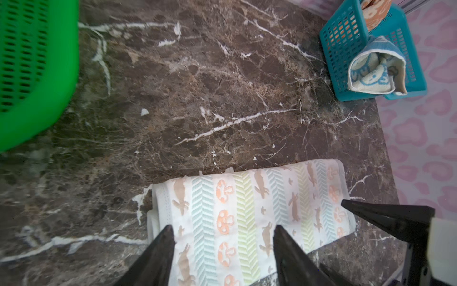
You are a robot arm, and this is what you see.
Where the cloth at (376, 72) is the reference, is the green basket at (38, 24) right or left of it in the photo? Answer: left
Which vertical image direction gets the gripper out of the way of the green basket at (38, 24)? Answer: down
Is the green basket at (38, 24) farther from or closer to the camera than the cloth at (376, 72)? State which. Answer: closer
